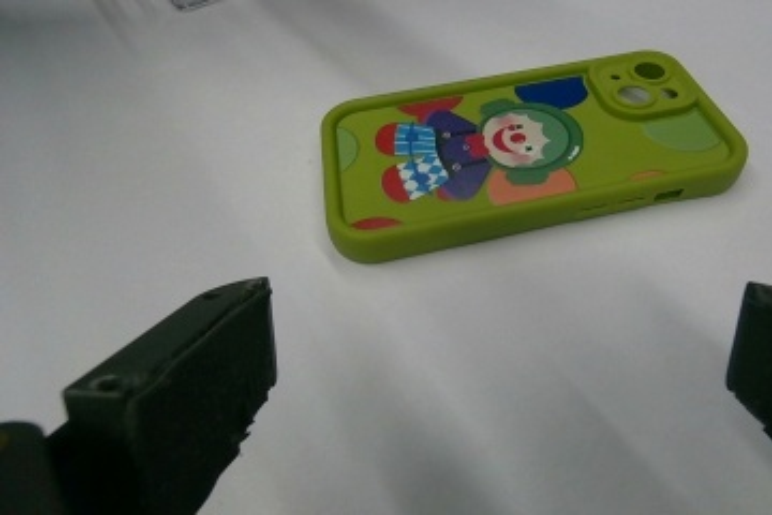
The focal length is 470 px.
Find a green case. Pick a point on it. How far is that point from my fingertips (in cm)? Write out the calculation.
Where the fingertips would meet: at (491, 284), depth ~ 11.2 cm
Green case: at (487, 157), depth ~ 17.0 cm
Ahead = object depth - fingertip depth = 17.0 - 11.2 = 5.8 cm
Right of the fingertips ~ 0.3 cm
Down from the fingertips ~ -4.3 cm
Distance = sqrt(ahead**2 + right**2 + down**2) = sqrt(5.8**2 + 0.3**2 + (-4.3)**2) = 7.2 cm
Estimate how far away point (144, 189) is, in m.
0.188
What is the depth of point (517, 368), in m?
0.135
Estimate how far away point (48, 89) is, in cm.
23.4
